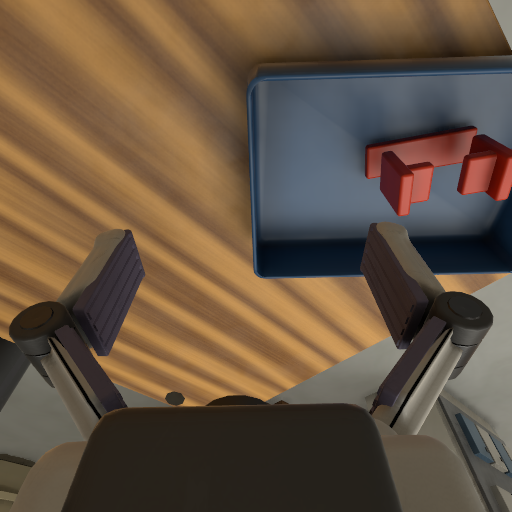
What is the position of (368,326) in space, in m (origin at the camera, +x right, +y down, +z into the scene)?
(0.135, 0.084, 0.381)

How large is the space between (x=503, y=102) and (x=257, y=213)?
0.640ft

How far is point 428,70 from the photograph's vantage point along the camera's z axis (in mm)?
172

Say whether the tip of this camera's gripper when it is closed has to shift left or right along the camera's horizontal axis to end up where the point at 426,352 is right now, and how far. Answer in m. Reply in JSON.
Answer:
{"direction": "right", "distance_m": 0.045}

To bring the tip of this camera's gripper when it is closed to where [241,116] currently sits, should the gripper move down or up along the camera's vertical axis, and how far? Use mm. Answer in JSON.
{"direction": "up", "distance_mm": 99}

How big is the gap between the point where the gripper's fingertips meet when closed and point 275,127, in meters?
0.136

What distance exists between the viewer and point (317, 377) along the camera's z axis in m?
1.693

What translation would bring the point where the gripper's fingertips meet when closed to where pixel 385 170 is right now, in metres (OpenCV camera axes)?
(0.091, -0.056, 0.082)

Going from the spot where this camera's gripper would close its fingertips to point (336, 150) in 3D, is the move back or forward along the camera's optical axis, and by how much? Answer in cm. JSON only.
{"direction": "forward", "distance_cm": 10.9}

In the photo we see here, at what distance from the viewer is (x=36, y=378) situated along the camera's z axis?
1.690m

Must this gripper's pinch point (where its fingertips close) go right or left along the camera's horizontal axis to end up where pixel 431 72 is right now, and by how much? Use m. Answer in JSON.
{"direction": "right", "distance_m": 0.097}

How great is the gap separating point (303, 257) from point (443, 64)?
16.3 centimetres

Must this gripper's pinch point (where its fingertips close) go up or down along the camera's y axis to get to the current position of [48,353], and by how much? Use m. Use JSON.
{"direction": "down", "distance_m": 0.031}

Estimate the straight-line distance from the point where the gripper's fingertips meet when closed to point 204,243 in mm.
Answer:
174

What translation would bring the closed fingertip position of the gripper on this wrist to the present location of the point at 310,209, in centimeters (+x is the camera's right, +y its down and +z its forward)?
(5.0, -3.8, 14.2)

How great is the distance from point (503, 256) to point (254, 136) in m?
0.234

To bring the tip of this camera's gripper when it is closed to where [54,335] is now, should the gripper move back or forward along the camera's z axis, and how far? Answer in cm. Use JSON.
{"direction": "back", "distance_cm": 4.7}

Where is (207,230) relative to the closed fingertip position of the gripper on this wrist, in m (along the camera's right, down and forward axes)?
(-0.043, -0.021, 0.158)

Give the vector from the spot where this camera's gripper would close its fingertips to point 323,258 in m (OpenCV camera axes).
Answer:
(0.061, 0.005, 0.144)

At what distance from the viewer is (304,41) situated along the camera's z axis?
205 mm
